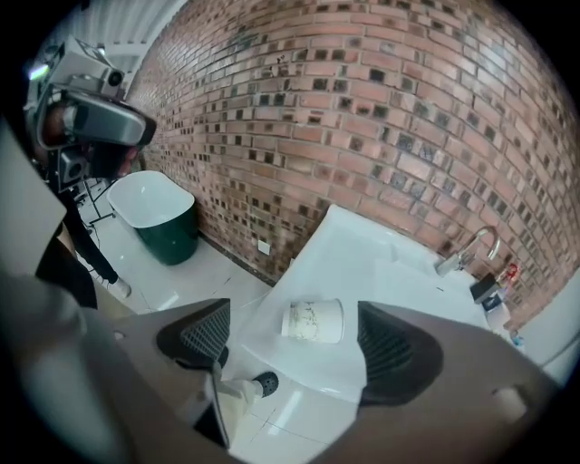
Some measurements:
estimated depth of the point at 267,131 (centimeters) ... 49
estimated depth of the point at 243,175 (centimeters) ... 67
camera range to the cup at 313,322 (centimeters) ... 17
